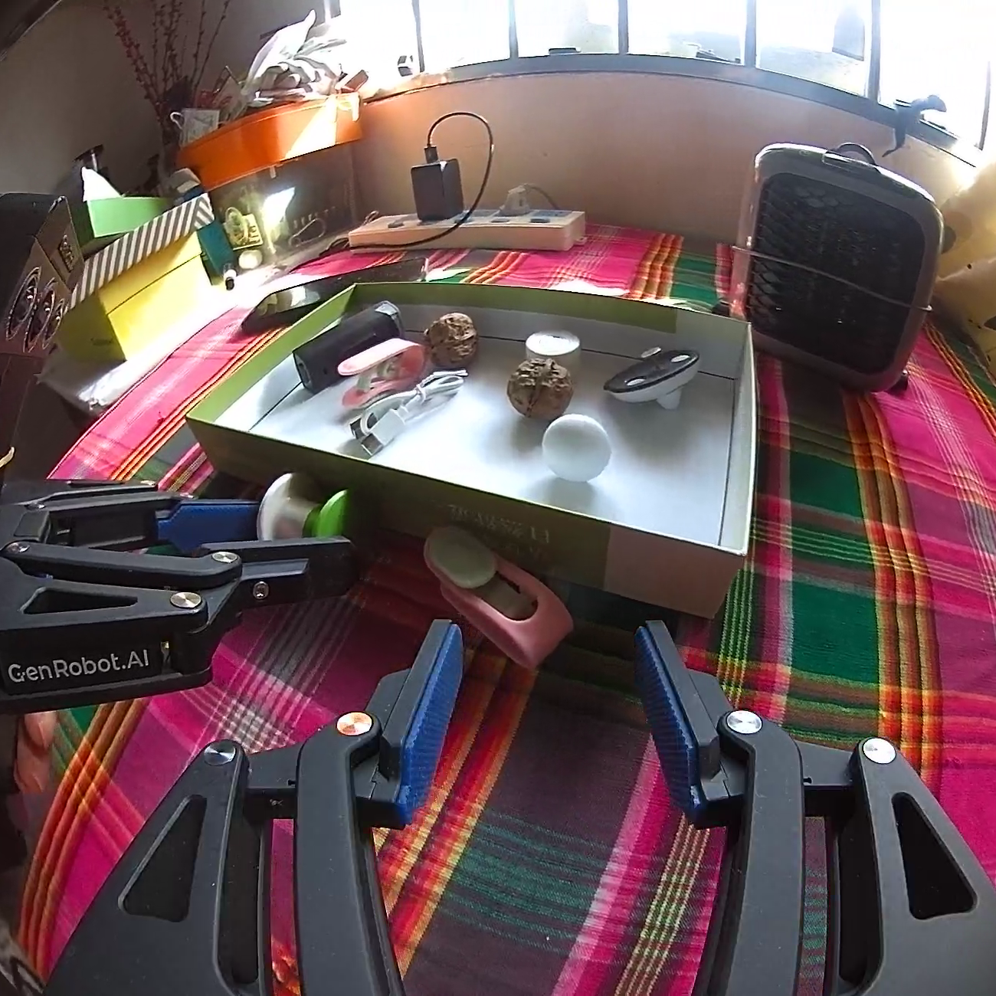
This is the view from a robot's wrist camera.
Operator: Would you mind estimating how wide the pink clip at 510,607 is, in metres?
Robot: Around 0.020 metres.
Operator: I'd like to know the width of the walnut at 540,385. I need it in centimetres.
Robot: Around 2.8 centimetres.
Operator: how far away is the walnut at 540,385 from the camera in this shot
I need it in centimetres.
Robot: Around 19.1 centimetres.
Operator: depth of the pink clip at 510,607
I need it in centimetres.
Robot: Around 12.8 centimetres.
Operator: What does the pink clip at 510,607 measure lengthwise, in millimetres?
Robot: Around 50 millimetres.
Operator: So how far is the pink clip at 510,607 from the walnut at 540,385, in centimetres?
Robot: Around 10.1 centimetres.
